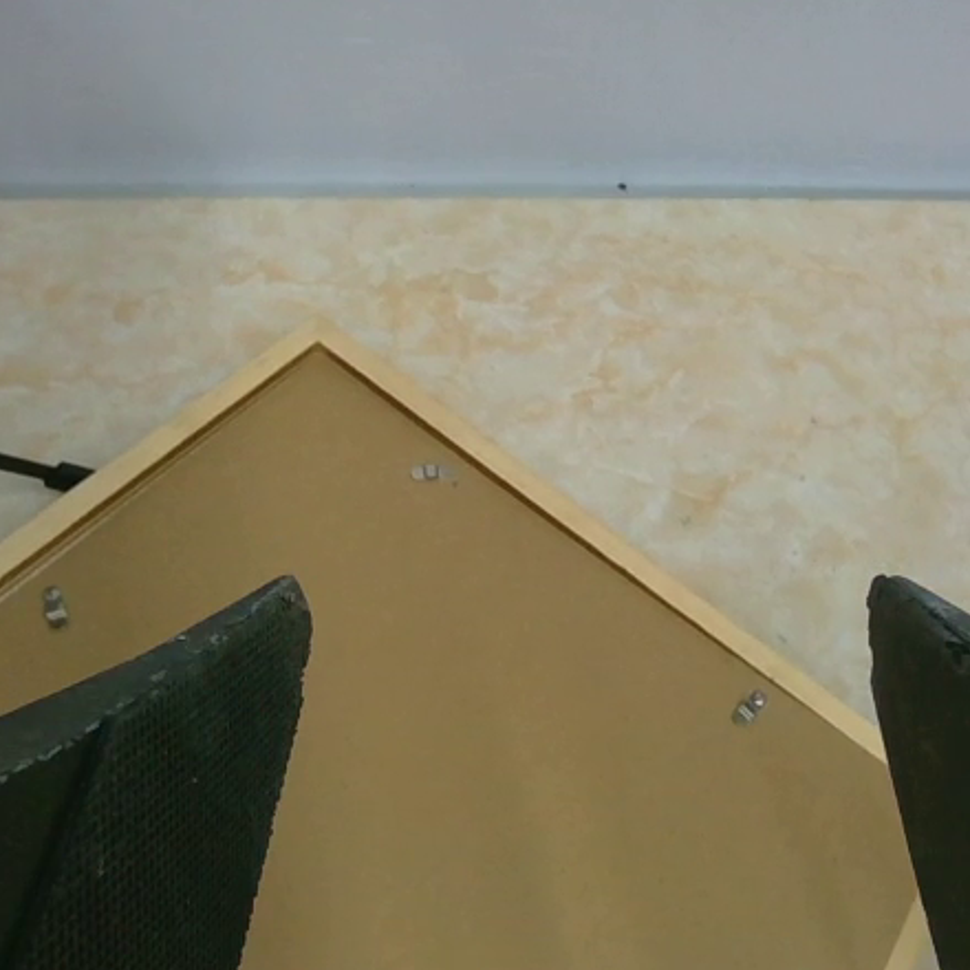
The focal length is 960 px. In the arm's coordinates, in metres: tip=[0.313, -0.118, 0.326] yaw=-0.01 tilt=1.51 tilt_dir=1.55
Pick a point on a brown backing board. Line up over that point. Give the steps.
Brown backing board: at (556, 843)
Spot straight below the gripper: (420, 958)
Gap right in the image ≈ 0.056 m
Gap up in the image ≈ 0.050 m
Image right, in the arm's axes = (cos(yaw), sin(yaw)) = (cos(-0.01), sin(-0.01)) = (1.000, -0.010)
Image up, in the arm's axes = (-sin(yaw), cos(yaw)) = (0.010, 1.000)
Move = gap right · image right + gap up · image up = 0.056 · (1.000, -0.010) + 0.050 · (0.010, 1.000) = (0.057, 0.049) m
Goal = tip + move = (0.313, -0.118) + (0.057, 0.049) = (0.370, -0.069) m
Length of the move = √(0.057² + 0.049²) = 0.075 m
Lined up already (within 0.02 m)? 0.075 ≥ 0.02, so no
